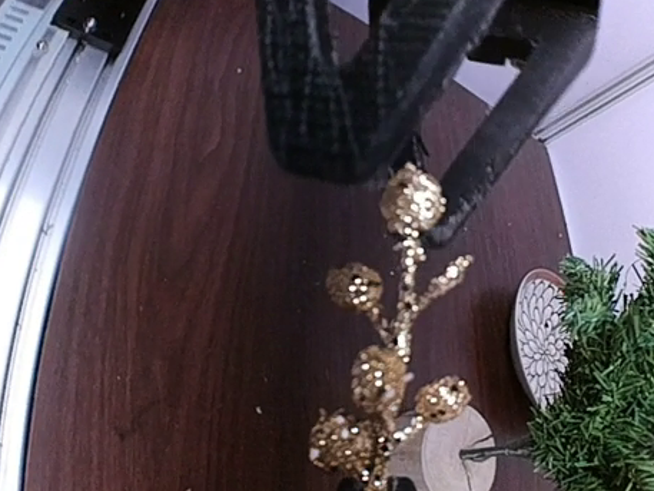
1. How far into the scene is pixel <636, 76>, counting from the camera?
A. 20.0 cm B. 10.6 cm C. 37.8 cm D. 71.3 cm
D
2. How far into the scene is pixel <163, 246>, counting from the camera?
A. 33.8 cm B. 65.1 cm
A
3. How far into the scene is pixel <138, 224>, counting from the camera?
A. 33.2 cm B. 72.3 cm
A
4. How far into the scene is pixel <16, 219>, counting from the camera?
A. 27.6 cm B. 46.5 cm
A
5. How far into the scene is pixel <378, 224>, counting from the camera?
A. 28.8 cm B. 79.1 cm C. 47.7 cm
C
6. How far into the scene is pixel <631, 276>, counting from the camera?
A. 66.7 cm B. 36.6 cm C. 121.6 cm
A
